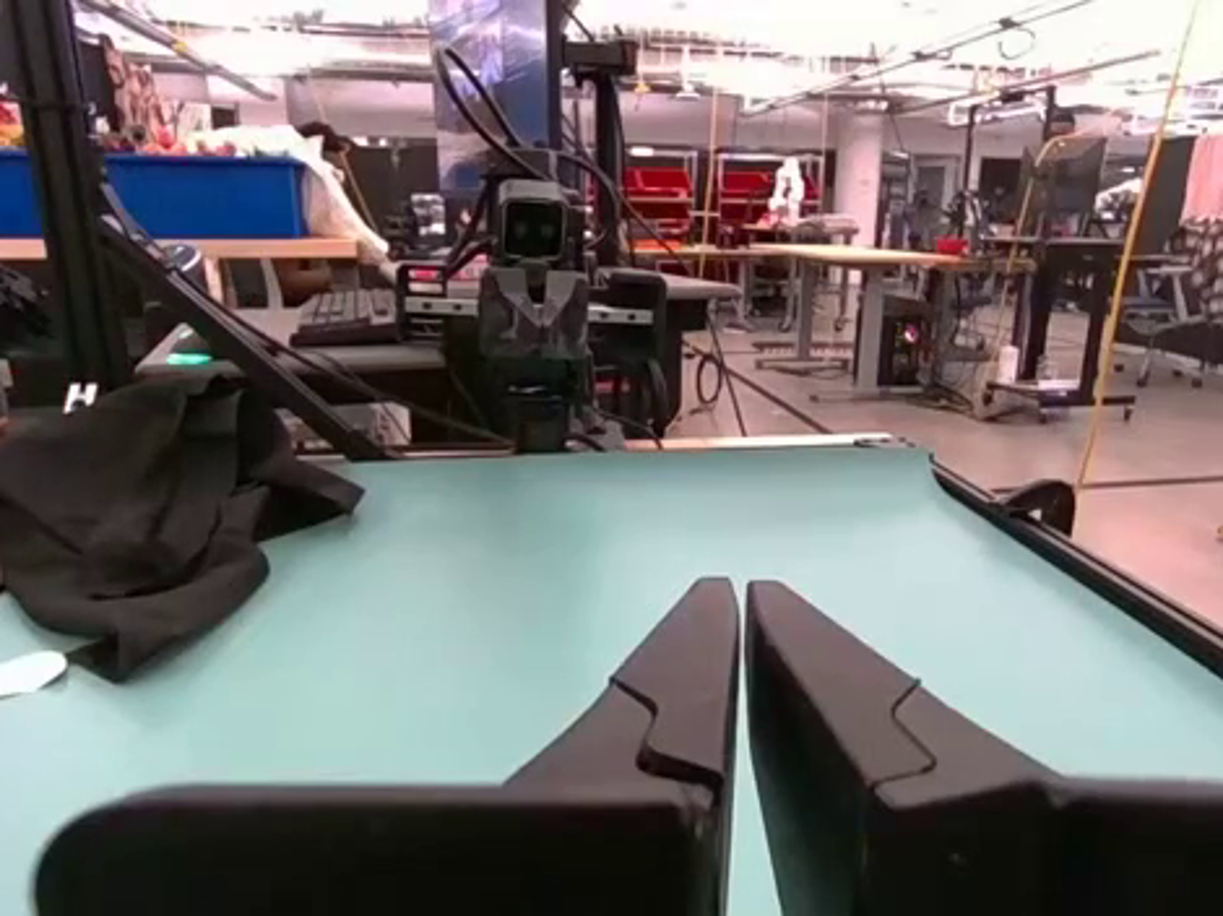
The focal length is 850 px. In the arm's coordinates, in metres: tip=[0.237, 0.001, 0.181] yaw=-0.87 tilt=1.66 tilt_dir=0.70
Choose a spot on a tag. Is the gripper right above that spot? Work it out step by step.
Tag: at (3, 683)
Spot straight below the gripper: below the image
Offset right in the image ≈ -0.324 m
Offset up in the image ≈ 0.260 m
Image right, in the arm's axes = (cos(yaw), sin(yaw)) = (cos(-0.87), sin(-0.87)) = (0.645, -0.764)
Image up, in the arm's axes = (-sin(yaw), cos(yaw)) = (0.764, 0.645)
Move = offset right * image right + offset up * image up = -0.324 * (0.645, -0.764) + 0.260 * (0.764, 0.645) = (-0.010, 0.415) m
Goal = tip + move = (0.237, 0.001) + (-0.010, 0.415) = (0.227, 0.416) m
Distance to move = sqrt((-0.010)^2 + 0.415^2) = 0.415 m
Lined up (within 0.02 m)? 0.415 >= 0.02, so no
